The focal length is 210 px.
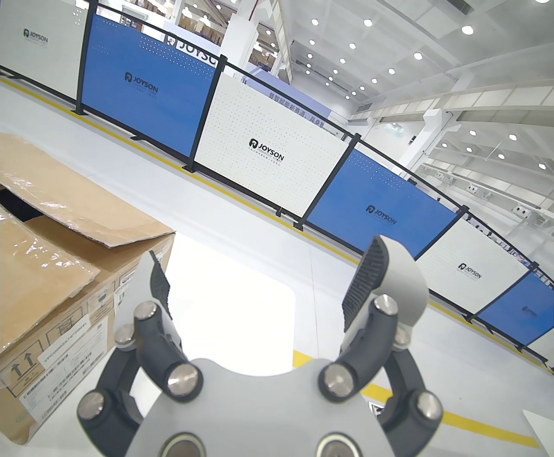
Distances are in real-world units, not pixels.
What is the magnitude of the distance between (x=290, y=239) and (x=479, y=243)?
2112mm

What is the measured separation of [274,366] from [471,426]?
6.641 ft

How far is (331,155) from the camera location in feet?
6.97

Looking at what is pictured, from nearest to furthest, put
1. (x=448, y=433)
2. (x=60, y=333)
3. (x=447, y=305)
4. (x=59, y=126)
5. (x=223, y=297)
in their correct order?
(x=60, y=333), (x=223, y=297), (x=448, y=433), (x=59, y=126), (x=447, y=305)

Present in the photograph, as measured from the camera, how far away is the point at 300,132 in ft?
6.82

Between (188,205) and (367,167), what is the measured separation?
1790 mm

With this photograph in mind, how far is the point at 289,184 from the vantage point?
2.33m

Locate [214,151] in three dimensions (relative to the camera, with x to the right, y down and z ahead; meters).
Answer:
(-0.564, -0.848, 2.286)

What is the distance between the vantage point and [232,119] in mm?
2118

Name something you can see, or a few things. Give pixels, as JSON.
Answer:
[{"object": "box", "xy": [56, 260]}]

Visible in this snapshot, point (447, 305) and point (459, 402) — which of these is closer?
point (459, 402)

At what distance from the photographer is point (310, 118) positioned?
2047 millimetres

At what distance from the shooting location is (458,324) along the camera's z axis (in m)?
2.41

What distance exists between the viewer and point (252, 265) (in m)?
1.61

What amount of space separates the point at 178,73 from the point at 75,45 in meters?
1.16

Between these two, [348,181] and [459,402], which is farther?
[348,181]

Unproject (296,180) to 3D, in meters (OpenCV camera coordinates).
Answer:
(0.328, -0.536, 2.300)

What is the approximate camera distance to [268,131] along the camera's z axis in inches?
83.57
